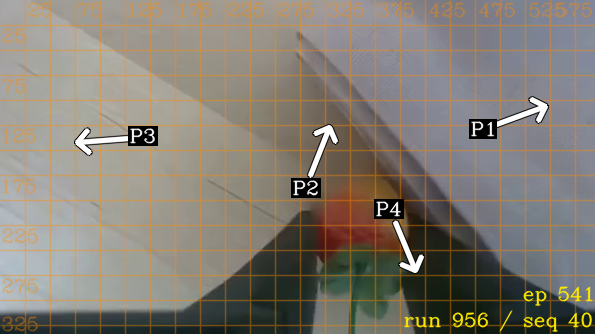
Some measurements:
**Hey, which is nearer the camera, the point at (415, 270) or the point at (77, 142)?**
point at (415, 270)

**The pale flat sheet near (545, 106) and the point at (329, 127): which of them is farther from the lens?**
point at (329, 127)

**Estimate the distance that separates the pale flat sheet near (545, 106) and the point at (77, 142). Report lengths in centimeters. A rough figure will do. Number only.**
12

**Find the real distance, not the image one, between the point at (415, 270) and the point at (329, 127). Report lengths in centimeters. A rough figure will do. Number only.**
4

